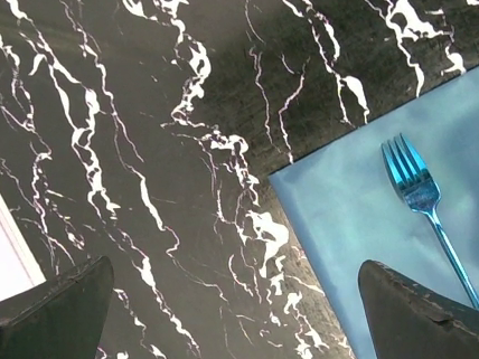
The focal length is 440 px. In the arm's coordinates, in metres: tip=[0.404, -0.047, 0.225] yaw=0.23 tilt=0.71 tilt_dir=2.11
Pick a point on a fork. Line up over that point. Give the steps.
Fork: at (414, 185)
Where the gripper would land: (306, 188)
Offset right in the picture ~ 0.079 m
Offset up in the picture ~ 0.007 m
Picture right, in the arm's axes = (cos(yaw), sin(yaw)) = (cos(0.23), sin(0.23)) = (0.974, 0.228)
Picture up, in the arm's axes = (-sin(yaw), cos(yaw)) = (-0.228, 0.974)
Move = offset right * picture right + offset up * picture up = 0.079 * (0.974, 0.228) + 0.007 * (-0.228, 0.974) = (0.075, 0.025) m
Target = tip + move = (0.404, -0.047) + (0.075, 0.025) = (0.479, -0.022) m
Length of the move = sqrt(0.075**2 + 0.025**2) = 0.079 m
Lined up before the move (within 0.02 m)? 0.079 >= 0.02, so no
